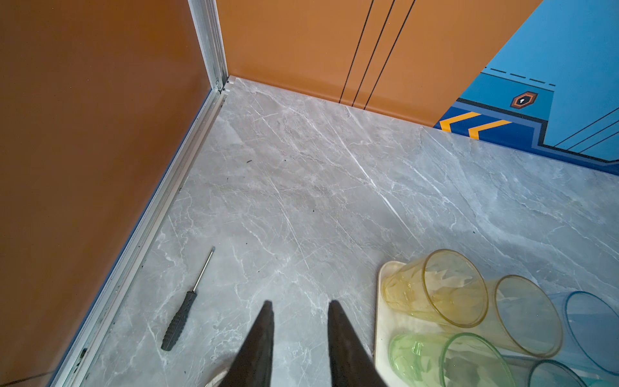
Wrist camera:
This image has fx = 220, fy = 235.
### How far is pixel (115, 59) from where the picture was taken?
about 12.4 inches

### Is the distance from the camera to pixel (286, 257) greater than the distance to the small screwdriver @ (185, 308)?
yes

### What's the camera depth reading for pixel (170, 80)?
about 17.2 inches

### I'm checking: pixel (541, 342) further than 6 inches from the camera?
yes

